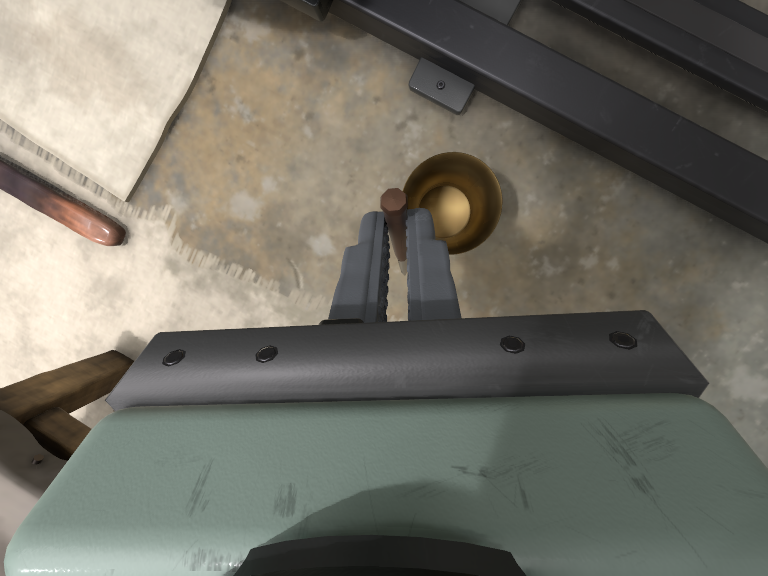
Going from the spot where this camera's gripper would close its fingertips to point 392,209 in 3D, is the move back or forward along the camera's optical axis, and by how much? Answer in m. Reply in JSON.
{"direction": "back", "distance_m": 0.026}

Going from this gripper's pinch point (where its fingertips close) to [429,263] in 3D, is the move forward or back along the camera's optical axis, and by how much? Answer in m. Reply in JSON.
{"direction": "back", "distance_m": 0.043}

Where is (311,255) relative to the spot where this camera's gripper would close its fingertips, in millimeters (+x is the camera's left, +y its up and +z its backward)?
(87, 10, -234)

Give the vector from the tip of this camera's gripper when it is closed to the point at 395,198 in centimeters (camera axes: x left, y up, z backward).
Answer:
(0.2, 0.8, 2.5)

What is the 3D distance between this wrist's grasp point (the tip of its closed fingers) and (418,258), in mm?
44

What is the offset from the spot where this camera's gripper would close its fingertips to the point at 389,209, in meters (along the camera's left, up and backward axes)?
(0.004, 0.004, 0.026)

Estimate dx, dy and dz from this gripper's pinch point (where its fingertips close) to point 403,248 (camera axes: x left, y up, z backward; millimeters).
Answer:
(-4, -6, -19)

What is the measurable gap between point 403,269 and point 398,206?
8.9cm

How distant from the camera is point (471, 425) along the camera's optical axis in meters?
0.057

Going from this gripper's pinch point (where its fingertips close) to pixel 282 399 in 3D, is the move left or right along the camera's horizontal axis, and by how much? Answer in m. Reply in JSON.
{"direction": "left", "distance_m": 0.025}

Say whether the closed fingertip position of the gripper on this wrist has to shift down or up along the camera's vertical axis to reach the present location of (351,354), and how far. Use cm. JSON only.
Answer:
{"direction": "down", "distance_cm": 4.0}

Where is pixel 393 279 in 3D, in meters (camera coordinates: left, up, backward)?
(-0.010, 0.009, -0.389)

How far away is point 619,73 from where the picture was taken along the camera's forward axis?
1.101 feet

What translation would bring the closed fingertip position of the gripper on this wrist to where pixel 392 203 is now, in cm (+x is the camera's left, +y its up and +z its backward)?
(0.3, 0.6, 2.6)

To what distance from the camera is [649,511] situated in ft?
0.148

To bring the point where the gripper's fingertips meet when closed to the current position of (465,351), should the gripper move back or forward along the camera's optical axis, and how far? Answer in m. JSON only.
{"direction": "back", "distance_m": 0.091}

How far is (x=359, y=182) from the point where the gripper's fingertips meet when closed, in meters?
0.235

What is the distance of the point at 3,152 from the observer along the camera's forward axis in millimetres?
418
